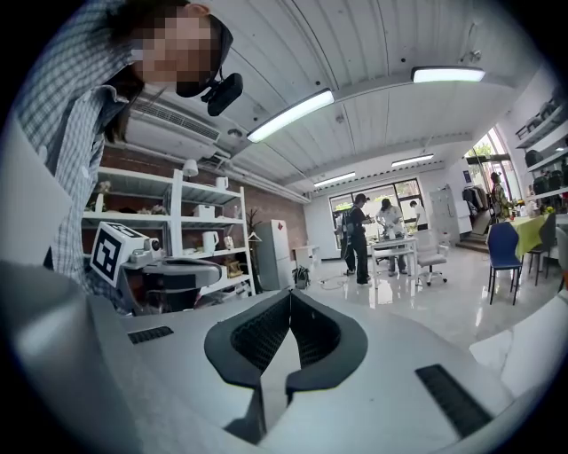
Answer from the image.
Does pixel column 310, row 262 appear deeper in the image than pixel column 303, row 122? True or false?
=> True.
What depth does the camera see pixel column 257, row 113 at? Report lengths in centimeters.
=> 157 cm, roughly.
Checking: how far is pixel column 267, row 160 from my camera right now? Report lengths in centimeters.
=> Estimated at 280 cm.
